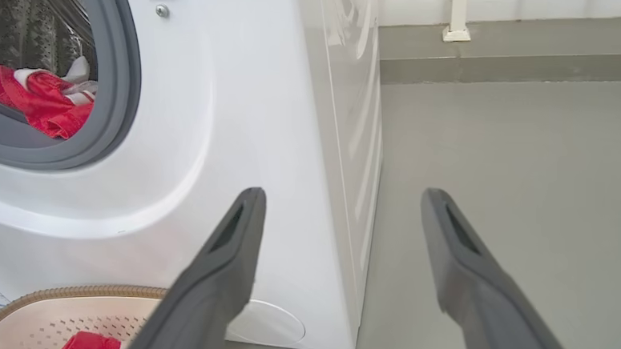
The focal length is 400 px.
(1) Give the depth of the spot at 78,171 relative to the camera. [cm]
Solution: approx. 40.9 centimetres
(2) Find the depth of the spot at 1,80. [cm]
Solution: approx. 44.1 centimetres
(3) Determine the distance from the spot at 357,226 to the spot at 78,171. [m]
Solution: approx. 0.311 metres
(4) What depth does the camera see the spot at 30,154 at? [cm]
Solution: approx. 41.2 centimetres
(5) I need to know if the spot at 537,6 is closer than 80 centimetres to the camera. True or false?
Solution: false
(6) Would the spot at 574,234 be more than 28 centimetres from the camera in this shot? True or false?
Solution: true
